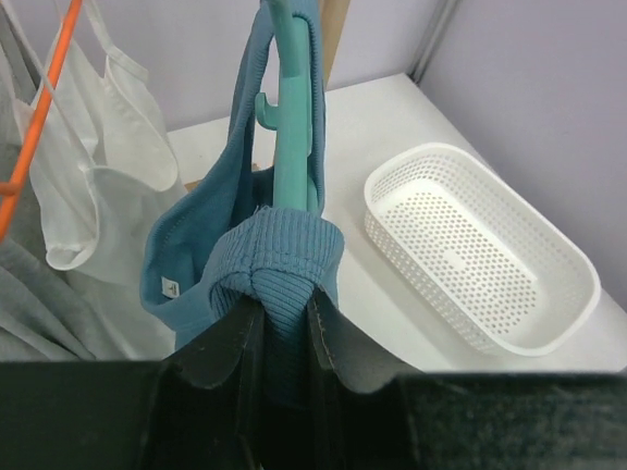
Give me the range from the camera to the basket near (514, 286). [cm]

69.6cm.

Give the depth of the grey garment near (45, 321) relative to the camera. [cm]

30.5cm.

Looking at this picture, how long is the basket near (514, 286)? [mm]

355mm.

